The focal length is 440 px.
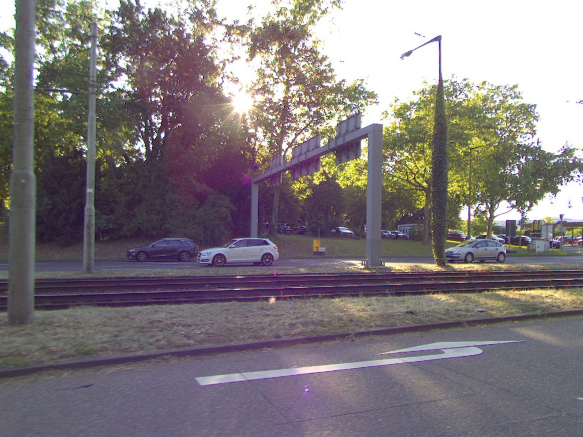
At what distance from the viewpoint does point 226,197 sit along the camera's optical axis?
1407 inches

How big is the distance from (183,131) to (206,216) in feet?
31.7

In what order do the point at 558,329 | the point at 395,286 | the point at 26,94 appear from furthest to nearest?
1. the point at 395,286
2. the point at 558,329
3. the point at 26,94

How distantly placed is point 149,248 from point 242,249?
7942 mm

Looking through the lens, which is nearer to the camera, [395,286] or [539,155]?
[395,286]

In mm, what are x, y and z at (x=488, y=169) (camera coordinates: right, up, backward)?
(20191, 4848, -47021)

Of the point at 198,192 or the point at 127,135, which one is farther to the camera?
the point at 198,192

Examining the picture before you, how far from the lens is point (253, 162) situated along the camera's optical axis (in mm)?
43799

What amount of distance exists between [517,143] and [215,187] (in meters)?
42.5

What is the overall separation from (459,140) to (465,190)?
404 inches

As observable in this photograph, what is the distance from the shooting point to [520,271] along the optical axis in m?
17.4

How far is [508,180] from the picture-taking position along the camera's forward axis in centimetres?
5832

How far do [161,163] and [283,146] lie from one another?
34.8 ft

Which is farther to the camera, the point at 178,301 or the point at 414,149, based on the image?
the point at 414,149

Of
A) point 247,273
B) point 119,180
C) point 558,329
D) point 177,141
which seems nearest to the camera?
point 558,329

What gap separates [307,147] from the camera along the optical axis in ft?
82.1

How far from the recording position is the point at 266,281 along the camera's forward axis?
40.8ft

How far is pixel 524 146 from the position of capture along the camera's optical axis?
59182 mm

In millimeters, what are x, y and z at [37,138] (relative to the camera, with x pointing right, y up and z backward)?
(-27073, 8174, -46193)

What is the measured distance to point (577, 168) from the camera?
5637 cm

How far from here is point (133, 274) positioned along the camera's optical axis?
13194 millimetres

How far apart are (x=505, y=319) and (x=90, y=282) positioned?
31.3 feet

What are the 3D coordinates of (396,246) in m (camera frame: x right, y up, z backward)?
(9.56, -2.47, -41.08)
